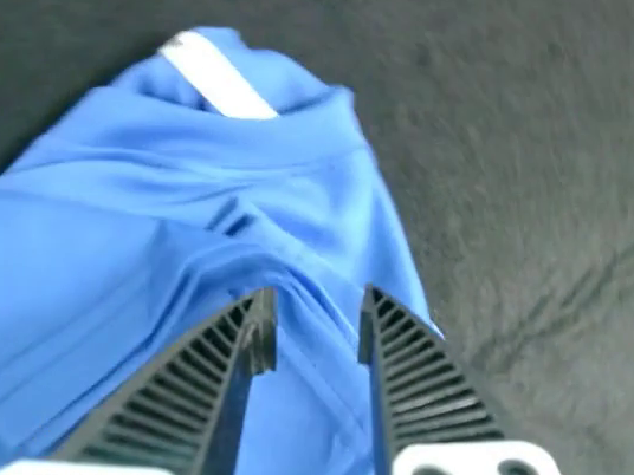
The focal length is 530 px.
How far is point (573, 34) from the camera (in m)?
0.193
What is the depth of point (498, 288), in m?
0.169
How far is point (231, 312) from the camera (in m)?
0.118
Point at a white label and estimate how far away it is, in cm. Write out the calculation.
Location: (219, 73)
Opposite edges: (203, 96), (235, 66)
Apparent size = √((235 − 203)² + (96 − 66)²) = 44 px
Real size ≈ 1.5 cm
Distance from the camera = focal length × real size / apparent size = 530 × 1.5 / 44 = 18.1 cm
